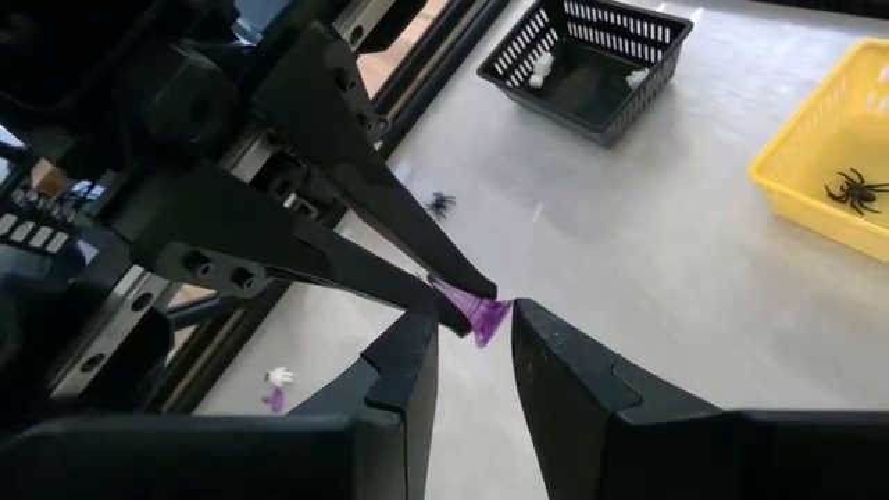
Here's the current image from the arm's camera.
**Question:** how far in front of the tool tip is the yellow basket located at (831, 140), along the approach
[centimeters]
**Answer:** The yellow basket located at (831, 140): 21.9 cm.

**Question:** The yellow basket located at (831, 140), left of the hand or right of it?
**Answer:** My answer: right.

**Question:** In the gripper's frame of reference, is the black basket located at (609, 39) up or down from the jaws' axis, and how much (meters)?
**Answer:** Go 0.092 m up.

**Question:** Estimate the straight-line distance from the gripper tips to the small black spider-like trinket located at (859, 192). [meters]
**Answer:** approx 0.325 m

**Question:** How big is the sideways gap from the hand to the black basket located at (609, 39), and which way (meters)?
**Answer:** It's 0.147 m right.

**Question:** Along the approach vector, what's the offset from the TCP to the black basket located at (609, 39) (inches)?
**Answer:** Something like 14.4 in.

